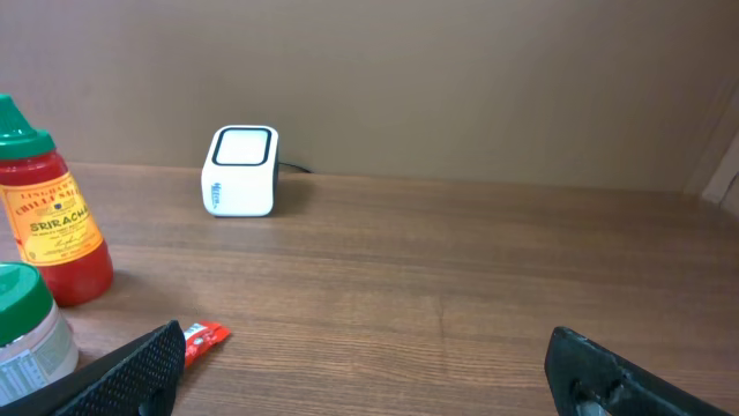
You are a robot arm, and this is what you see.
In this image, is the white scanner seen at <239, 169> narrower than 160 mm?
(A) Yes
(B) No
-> A
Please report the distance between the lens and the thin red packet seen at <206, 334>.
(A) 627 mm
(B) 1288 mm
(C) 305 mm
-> C
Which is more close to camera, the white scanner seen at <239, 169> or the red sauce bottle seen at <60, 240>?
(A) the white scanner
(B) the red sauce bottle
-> B
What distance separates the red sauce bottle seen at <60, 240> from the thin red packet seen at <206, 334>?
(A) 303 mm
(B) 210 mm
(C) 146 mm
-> C
